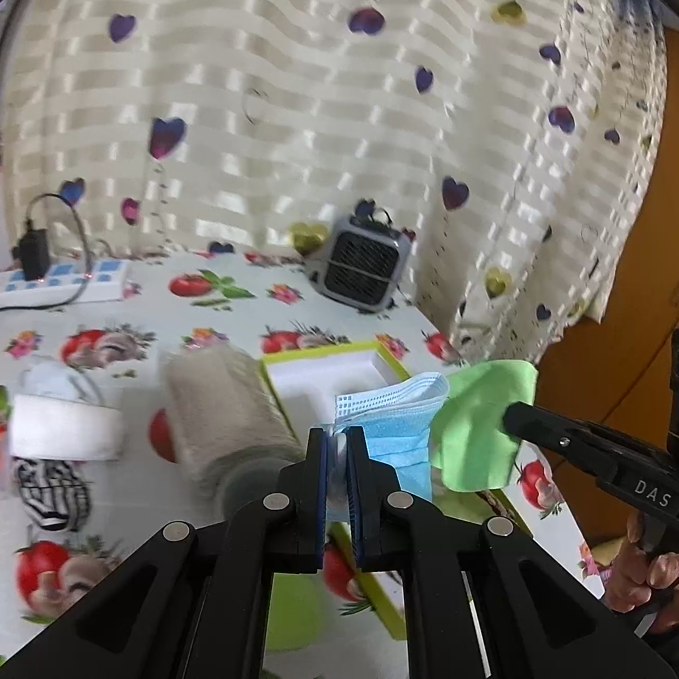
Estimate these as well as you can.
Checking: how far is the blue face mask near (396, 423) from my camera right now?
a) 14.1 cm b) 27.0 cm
a) 14.1 cm
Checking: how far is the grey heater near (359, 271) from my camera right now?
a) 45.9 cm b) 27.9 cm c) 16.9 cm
a) 45.9 cm
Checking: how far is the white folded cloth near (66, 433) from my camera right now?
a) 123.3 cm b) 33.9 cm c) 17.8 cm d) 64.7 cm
c) 17.8 cm
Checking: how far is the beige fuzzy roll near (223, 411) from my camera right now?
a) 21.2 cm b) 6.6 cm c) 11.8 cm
a) 21.2 cm
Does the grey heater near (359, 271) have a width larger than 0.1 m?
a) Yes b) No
a) Yes
